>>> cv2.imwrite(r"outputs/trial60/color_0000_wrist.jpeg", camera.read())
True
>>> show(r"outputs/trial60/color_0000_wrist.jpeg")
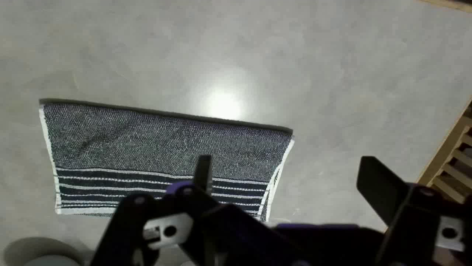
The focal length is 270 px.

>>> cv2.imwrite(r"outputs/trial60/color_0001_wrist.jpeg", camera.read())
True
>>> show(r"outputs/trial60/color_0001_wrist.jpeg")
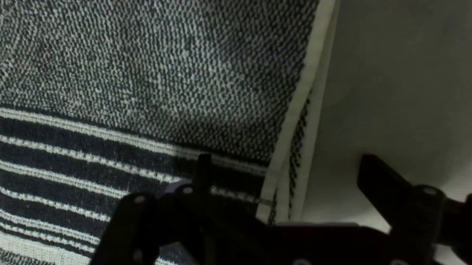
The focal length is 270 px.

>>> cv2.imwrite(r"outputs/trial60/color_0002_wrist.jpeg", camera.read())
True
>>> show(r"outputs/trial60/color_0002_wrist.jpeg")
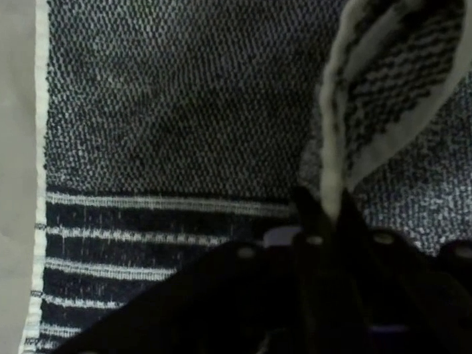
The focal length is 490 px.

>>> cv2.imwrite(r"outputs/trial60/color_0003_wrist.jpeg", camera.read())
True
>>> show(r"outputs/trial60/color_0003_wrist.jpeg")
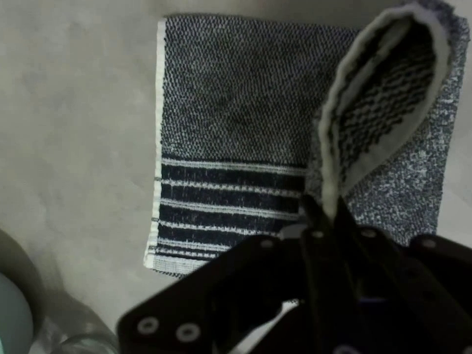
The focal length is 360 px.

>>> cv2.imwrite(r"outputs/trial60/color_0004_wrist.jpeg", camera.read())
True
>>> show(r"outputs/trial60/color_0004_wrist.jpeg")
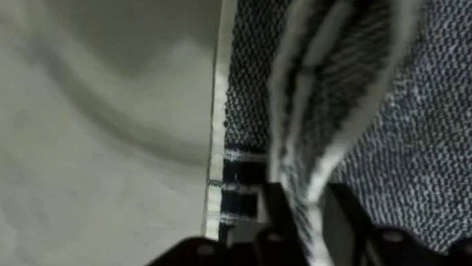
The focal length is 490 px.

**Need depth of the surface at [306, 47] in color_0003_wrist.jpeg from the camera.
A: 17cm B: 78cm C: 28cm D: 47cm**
C: 28cm

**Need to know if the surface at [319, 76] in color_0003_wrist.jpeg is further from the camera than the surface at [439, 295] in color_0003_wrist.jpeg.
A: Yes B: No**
A: Yes

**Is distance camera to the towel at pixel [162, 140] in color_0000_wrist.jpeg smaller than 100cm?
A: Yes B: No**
A: Yes

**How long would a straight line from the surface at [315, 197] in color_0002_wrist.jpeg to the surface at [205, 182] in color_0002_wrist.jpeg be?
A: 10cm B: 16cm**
A: 10cm

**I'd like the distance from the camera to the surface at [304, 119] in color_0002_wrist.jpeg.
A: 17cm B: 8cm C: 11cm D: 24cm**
D: 24cm

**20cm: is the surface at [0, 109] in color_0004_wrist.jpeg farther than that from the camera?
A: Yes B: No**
A: Yes

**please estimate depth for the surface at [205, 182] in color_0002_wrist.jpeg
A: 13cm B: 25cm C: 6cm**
B: 25cm

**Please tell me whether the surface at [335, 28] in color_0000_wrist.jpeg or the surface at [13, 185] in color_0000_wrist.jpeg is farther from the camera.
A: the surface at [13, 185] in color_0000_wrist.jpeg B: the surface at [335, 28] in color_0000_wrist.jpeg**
A: the surface at [13, 185] in color_0000_wrist.jpeg

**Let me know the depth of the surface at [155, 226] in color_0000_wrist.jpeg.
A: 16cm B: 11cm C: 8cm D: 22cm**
B: 11cm

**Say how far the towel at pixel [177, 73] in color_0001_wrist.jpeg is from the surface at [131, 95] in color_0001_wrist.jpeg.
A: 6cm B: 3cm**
B: 3cm

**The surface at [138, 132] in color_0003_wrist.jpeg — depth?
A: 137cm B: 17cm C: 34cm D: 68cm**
C: 34cm

